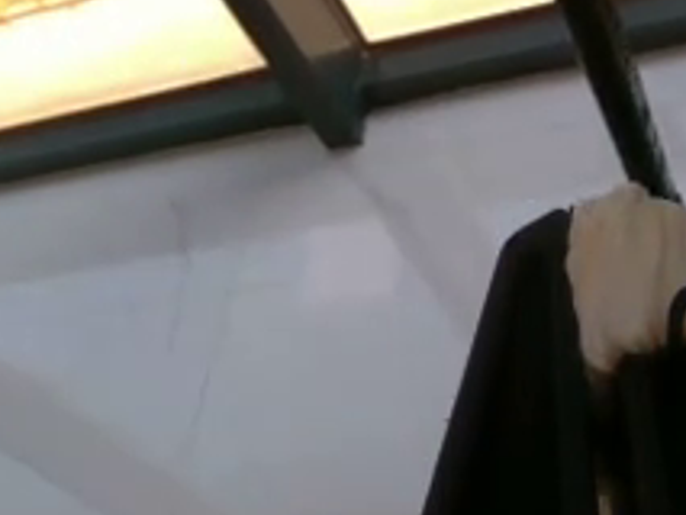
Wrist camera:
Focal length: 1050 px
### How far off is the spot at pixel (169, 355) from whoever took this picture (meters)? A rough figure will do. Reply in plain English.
Seen from the camera, the spot at pixel (169, 355) lies at a depth of 1.25 meters.

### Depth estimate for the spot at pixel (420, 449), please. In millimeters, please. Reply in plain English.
The spot at pixel (420, 449) sits 1077 millimeters from the camera.

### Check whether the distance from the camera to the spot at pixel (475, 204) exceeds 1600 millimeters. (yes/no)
No

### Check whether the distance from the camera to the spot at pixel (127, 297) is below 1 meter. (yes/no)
No

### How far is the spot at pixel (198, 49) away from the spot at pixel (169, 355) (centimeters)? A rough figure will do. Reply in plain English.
Measured point to point, the spot at pixel (198, 49) and the spot at pixel (169, 355) are 41 centimeters apart.

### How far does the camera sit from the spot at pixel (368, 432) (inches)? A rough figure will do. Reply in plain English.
The distance from the camera to the spot at pixel (368, 432) is 43 inches.

